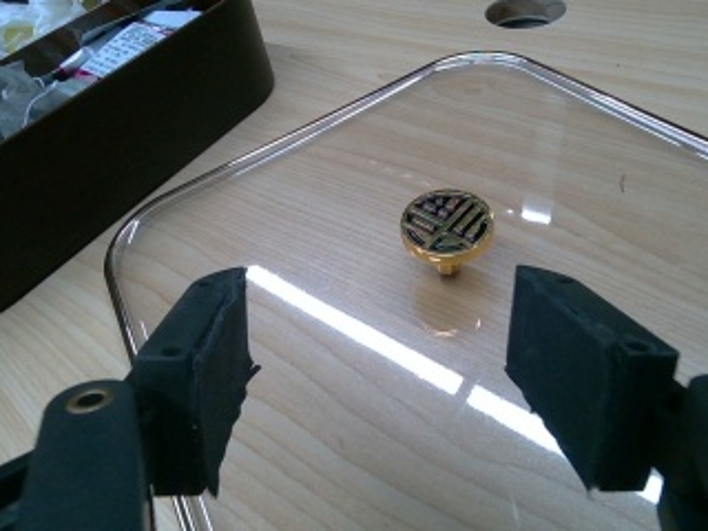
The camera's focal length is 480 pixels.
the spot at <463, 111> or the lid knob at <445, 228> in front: the lid knob at <445, 228>
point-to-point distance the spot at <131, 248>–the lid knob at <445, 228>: 15.6 cm
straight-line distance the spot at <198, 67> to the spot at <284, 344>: 16.1 cm
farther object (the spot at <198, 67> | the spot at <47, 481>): the spot at <198, 67>
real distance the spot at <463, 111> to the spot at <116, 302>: 19.9 cm
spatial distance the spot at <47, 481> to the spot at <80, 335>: 17.7 cm
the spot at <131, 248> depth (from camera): 23.4 cm
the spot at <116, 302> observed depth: 21.2 cm
